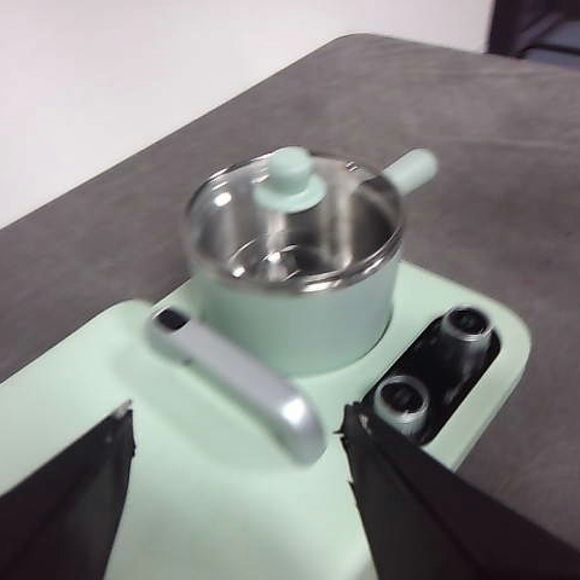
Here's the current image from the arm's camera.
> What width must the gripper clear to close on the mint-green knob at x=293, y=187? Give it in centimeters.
4.1
